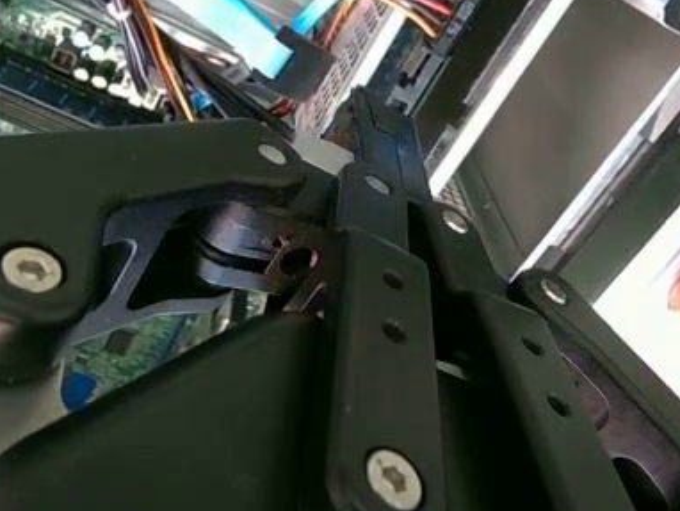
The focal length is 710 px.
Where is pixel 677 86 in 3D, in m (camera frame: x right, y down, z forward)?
(0.100, -0.050, 0.205)

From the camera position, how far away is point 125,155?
0.09m

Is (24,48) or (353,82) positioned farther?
(24,48)

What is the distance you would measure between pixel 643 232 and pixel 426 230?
130 mm

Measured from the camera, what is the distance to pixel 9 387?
7.0cm

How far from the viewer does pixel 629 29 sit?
266mm

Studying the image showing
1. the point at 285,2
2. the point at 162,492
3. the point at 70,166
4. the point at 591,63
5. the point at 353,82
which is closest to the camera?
the point at 162,492

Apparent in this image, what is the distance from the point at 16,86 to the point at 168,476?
0.31m

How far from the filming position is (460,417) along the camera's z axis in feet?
0.29

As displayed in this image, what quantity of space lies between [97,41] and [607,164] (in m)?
0.24

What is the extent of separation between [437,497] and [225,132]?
0.219 feet

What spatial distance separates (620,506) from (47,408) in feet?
0.19

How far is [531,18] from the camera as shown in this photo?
207mm

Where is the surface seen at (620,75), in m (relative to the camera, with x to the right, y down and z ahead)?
(0.105, -0.068, 0.261)

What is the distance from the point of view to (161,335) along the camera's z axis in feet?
1.46

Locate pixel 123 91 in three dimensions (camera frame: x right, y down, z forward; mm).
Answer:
(-106, -80, 336)

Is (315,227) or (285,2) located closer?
(315,227)

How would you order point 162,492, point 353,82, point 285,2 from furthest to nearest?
point 285,2
point 353,82
point 162,492

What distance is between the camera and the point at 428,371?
0.268ft

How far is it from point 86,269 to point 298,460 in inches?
1.15

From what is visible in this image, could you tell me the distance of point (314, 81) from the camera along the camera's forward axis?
161 mm

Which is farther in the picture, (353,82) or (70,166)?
(353,82)

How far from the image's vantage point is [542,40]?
207 millimetres
